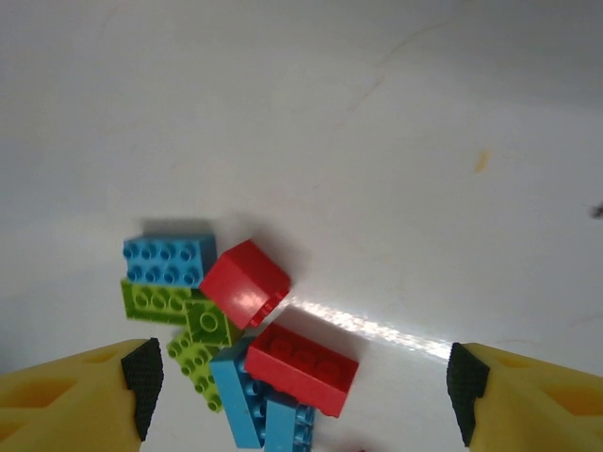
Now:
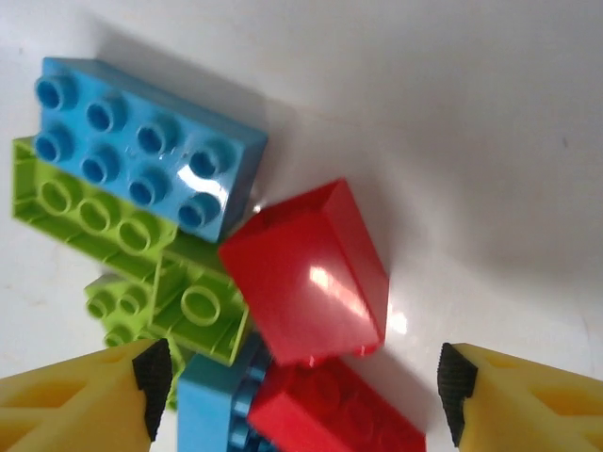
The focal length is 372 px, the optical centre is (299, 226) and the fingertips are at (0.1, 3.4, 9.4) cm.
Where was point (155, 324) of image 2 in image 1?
[195, 342]
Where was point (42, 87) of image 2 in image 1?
[125, 251]
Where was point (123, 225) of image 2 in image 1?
[171, 300]
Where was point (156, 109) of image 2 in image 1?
[164, 242]
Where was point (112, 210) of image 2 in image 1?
[165, 296]
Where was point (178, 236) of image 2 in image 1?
[192, 294]
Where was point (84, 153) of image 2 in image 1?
[145, 272]
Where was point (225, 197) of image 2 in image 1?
[199, 265]
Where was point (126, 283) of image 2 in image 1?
[182, 333]
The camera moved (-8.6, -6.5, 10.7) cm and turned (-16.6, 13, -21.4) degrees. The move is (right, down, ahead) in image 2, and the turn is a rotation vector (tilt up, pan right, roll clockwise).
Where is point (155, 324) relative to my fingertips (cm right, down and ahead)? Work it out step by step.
In image 1: (195, 342)
Lens distortion: small
Corrected for the turn = (195, 342) rotated by (16.6, -13, 21.4) degrees = (84, 174)
Disparity in y = 174 - 324 = -150 px
Pixels from centre = 174 - 226 = -52 px
Depth = (focal length · move down - pixels from centre · move ahead) / disparity = (372 · (-6.5) - (-52) · 10.7) / (-150) = (-2418 - (-556.4)) / (-150) = -1861.6 / (-150) = 12.4 cm
Right of the camera = (x - centre x) · depth / focal length = (155 - 299) · 12.4 / 372 = -4.8 cm
Down from the camera = (y - centre y) · depth / focal length = (324 - 226) · 12.4 / 372 = 3.3 cm
Offset = (right, down, depth) - fingertips = (-4.8, 3.3, 12.4) - (0.1, 3.4, 9.4) = (-4.9, -0.1, 3.0) cm
Would closing now pinch that exact spot? no
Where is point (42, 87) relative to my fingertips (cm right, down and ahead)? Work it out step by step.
In image 1: (125, 251)
Lens distortion: too large to triangulate
Estimated depth ≈ 10.1 cm
Right of the camera = (x - centre x) · depth / focal length = (42 - 299) · 10.1 / 372 = -7.0 cm
Down from the camera = (y - centre y) · depth / focal length = (87 - 226) · 10.1 / 372 = -3.8 cm
Offset = (right, down, depth) - fingertips = (-7.0, -3.8, 10.1) - (0.1, 3.4, 9.4) = (-7.1, -7.2, 0.7) cm
Would closing now pinch that exact spot? no
